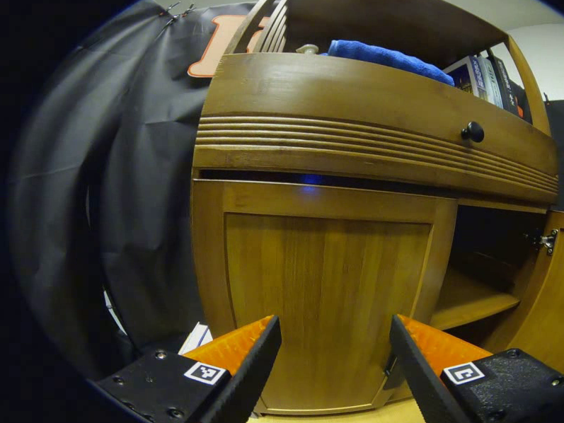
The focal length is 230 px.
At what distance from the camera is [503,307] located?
0.213 metres

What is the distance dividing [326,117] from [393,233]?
0.135 metres

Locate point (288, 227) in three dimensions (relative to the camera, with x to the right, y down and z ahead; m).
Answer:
(0.005, 0.015, 0.192)

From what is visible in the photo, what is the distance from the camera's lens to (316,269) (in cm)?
20.0

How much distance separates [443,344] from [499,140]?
261mm

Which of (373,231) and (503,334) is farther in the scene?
(503,334)

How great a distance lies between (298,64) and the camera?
17.0 centimetres

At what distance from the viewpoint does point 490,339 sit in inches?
10.45

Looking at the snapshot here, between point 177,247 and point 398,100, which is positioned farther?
point 177,247

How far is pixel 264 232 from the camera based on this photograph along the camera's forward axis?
0.193m

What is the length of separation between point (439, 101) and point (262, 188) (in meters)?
0.201

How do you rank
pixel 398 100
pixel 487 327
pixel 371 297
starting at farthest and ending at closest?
pixel 487 327 > pixel 371 297 > pixel 398 100

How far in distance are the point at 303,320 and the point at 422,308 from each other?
143mm

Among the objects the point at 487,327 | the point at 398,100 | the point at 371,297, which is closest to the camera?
the point at 398,100

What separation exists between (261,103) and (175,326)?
2.214 feet

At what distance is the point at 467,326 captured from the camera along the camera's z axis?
0.360 meters

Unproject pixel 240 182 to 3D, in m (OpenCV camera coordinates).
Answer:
(-0.035, -0.026, 0.183)

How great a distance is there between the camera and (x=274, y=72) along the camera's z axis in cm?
17.2

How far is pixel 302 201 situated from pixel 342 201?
33 mm

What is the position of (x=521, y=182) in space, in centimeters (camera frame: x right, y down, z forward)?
(29.4, -4.6, 16.0)

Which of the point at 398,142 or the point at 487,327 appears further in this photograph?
the point at 487,327

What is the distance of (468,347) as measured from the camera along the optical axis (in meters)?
0.064

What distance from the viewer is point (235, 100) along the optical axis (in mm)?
175
